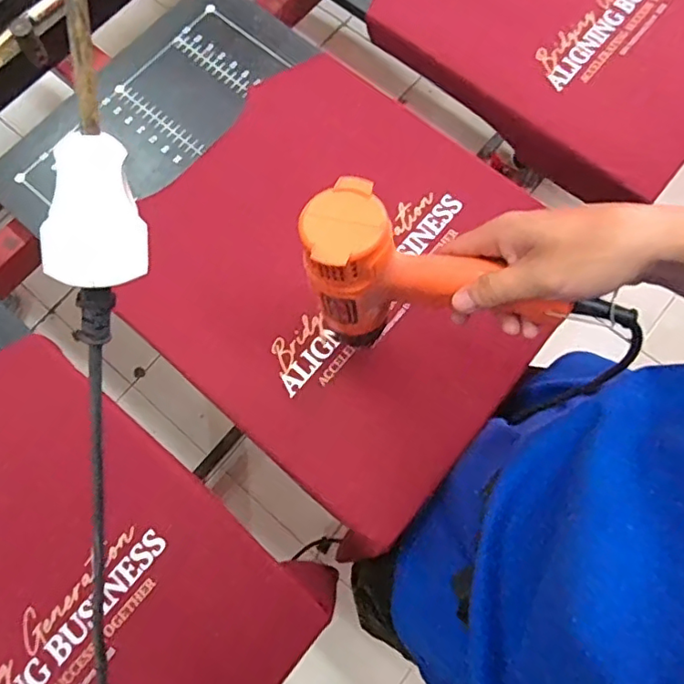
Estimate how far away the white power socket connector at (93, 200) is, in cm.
26.3
